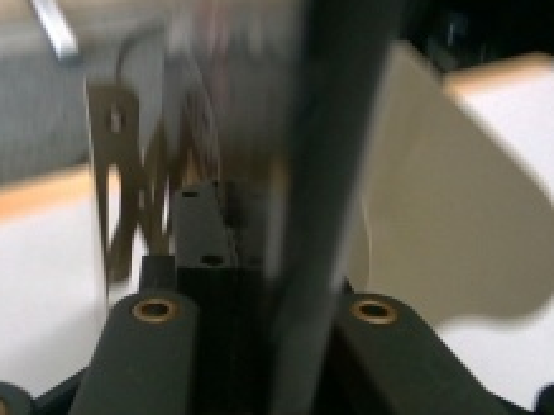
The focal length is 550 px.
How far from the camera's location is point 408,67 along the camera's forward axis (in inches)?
11.56

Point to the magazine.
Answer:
[312,122]

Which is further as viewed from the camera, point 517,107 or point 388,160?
point 517,107

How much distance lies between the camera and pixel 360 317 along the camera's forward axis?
3.19 inches

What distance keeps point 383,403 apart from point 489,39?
5.991 ft

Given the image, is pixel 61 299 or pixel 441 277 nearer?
pixel 441 277

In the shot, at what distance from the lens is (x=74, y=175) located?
42.2 cm

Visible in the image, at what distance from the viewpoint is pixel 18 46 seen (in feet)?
5.069

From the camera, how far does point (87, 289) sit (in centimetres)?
35.2

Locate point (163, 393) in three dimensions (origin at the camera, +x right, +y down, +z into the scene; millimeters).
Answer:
(-13, 21, 60)

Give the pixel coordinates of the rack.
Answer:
(122, 185)

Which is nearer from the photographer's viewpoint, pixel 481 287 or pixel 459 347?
pixel 481 287

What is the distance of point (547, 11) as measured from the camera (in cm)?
152.0

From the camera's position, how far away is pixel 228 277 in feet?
0.289

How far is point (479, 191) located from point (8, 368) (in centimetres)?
27.2

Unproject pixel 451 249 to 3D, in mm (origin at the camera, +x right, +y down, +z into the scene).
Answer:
(84, 21, 284)

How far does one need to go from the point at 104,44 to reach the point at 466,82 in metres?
1.298

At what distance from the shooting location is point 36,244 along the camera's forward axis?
0.367 m

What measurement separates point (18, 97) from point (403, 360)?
1.541 metres
